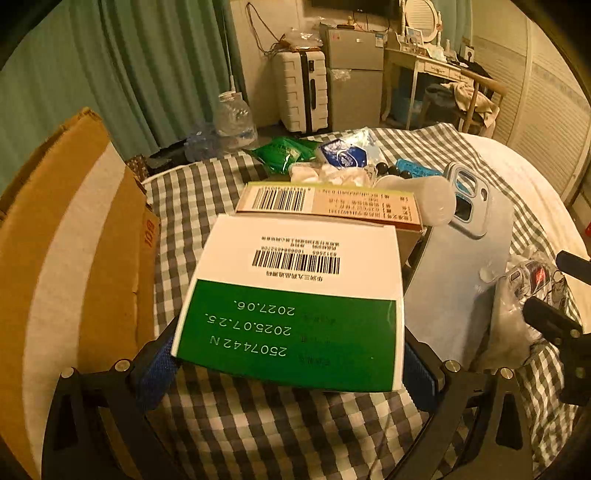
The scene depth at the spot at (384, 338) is 7 cm.
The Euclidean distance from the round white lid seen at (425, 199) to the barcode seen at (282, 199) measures 8 cm.
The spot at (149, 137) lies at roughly 143 cm from the camera.
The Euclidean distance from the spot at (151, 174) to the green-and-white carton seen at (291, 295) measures 162 cm.
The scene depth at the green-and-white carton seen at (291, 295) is 8 cm.
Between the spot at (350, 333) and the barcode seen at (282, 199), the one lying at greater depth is the barcode seen at (282, 199).
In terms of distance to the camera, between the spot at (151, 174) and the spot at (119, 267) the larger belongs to the spot at (151, 174).
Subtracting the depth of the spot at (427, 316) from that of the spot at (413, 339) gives -4 cm.
